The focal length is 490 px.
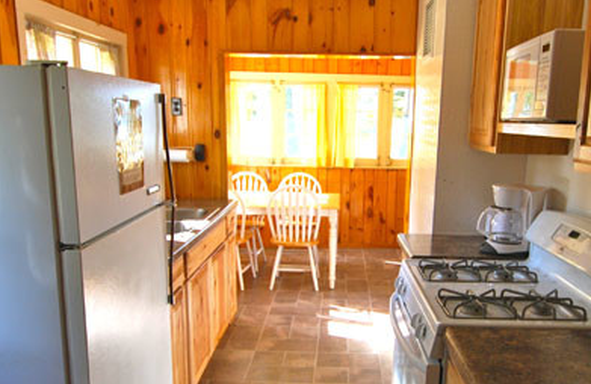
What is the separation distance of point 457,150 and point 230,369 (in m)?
1.85

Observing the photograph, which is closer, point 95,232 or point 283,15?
point 95,232

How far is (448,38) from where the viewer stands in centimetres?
266

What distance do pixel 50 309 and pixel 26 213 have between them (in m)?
0.25

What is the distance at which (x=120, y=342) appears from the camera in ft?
4.96

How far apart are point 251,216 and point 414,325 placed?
300 centimetres

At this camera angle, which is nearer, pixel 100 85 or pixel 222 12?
pixel 100 85

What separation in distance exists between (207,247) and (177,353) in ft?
2.24

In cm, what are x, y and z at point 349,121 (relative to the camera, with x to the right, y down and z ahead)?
(65, -80, 566)

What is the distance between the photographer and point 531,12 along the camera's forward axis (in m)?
2.06

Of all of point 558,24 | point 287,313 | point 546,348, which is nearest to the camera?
point 546,348

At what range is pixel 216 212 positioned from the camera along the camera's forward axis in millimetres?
3286

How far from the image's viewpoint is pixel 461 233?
2.73m

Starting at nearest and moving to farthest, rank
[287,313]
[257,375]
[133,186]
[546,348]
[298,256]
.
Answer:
[546,348]
[133,186]
[257,375]
[287,313]
[298,256]

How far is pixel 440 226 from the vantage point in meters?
2.72

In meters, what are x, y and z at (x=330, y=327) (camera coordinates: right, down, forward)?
(0.26, 0.99, 3.51)

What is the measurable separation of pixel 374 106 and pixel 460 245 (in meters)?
3.53

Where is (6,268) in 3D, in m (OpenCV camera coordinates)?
(-0.72, 0.20, 1.27)

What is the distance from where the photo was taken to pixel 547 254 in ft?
6.12

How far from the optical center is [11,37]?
2.37m

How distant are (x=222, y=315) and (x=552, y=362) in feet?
7.74

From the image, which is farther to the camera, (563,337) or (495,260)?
(495,260)

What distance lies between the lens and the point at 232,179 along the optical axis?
525 cm
